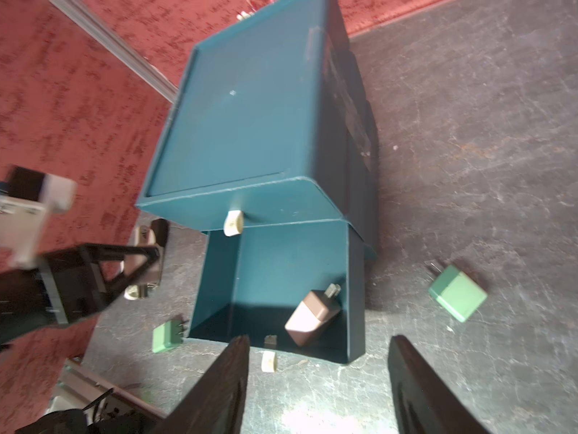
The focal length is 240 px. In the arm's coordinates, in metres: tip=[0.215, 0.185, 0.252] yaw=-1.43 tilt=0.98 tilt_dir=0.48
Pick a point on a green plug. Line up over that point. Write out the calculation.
Green plug: at (457, 293)
Going straight down, the gripper lands at: (404, 341)
Gap right in the picture ≈ 0.065 m
Gap up in the picture ≈ 0.045 m
Picture right, in the arm's axes = (cos(yaw), sin(yaw)) = (cos(-1.43), sin(-1.43)) = (0.140, -0.990)
Picture up, in the arm's axes = (-sin(yaw), cos(yaw)) = (0.990, 0.140)
Move = gap right × picture right + gap up × picture up = 0.065 × (0.140, -0.990) + 0.045 × (0.990, 0.140) = (0.054, -0.058) m
New position = tip + move = (0.215, 0.185) + (0.054, -0.058) = (0.269, 0.127) m
Length of the move = √(0.054² + (-0.058)²) = 0.079 m
Lined up already (within 0.02 m)? 0.079 ≥ 0.02, so no
